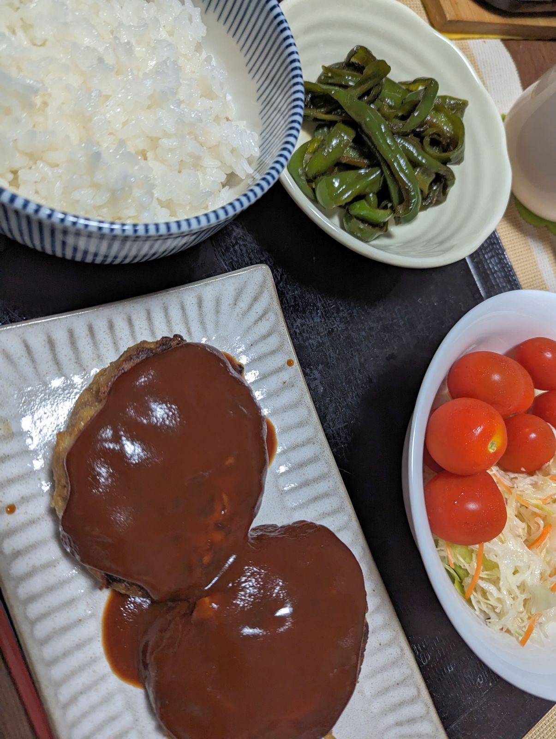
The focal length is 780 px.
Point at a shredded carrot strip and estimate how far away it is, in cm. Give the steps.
Position in the image: (476, 571)
Edge pixels: (468, 599), (483, 543)
Size in pixels = √((483 - 468)² + (599 - 543)²) = 58 px
Real size ≈ 2.4 cm
Distance = focal length × real size / size in pixels = 780 × 2.4 / 58 = 32.3 cm
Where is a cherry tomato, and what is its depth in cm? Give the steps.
Position in the image: (491, 381)
Edge pixels: (450, 369), (533, 395)
Size in pixels = √((533 - 450)² + (395 - 369)²) = 87 px
Real size ≈ 3.6 cm
Distance = focal length × real size / size in pixels = 780 × 3.6 / 87 = 32.3 cm
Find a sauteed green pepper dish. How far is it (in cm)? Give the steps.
Position in the image: (378, 145)
Edge pixels: (361, 46), (385, 232)
Size in pixels = √((385 - 361)² + (232 - 46)²) = 188 px
Real size ≈ 7.7 cm
Distance = focal length × real size / size in pixels = 780 × 7.7 / 188 = 31.9 cm
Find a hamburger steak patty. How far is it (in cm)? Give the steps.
Position in the image: (161, 470)
Edge pixels: (132, 594), (190, 343)
Size in pixels = √((190 - 132)² + (594 - 343)²) = 258 px
Real size ≈ 8.6 cm
Distance = focal length × real size / size in pixels = 780 × 8.6 / 258 = 26.0 cm
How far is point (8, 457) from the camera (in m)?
0.26
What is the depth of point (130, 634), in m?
0.27
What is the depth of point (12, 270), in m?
0.28
